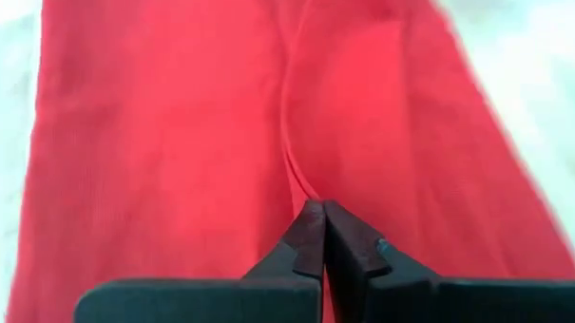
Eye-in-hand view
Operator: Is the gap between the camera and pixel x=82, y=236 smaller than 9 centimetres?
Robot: Nope
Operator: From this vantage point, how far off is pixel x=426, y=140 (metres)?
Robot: About 0.130 metres from the camera.
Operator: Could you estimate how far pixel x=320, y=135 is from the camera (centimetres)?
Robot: I'd estimate 13.5 centimetres.
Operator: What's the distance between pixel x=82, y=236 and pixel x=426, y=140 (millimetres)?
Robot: That's roughly 152 millimetres.
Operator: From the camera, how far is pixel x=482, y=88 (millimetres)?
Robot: Its depth is about 139 millimetres.
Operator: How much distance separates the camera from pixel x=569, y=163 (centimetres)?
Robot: Depth: 12.5 centimetres.
